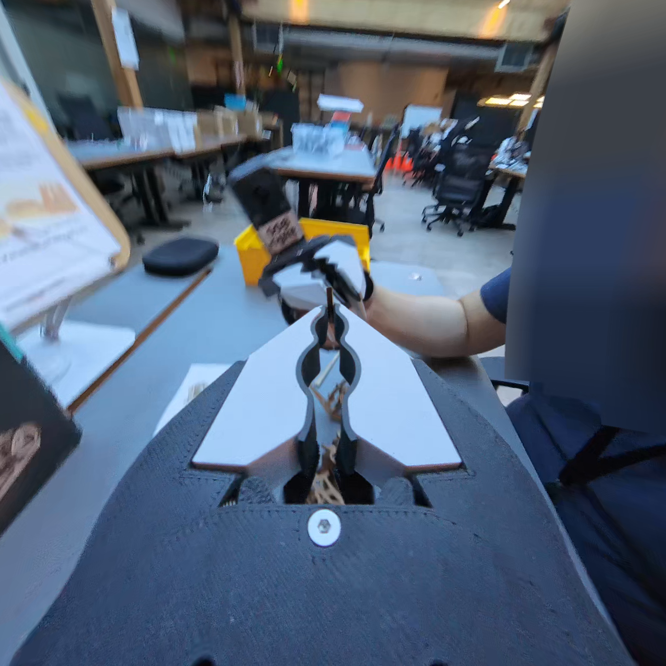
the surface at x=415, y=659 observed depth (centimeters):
4
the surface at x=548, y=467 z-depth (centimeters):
35
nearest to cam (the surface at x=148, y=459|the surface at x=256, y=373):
surface at x=148, y=459
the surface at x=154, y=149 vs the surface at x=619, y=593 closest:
surface at x=619, y=593
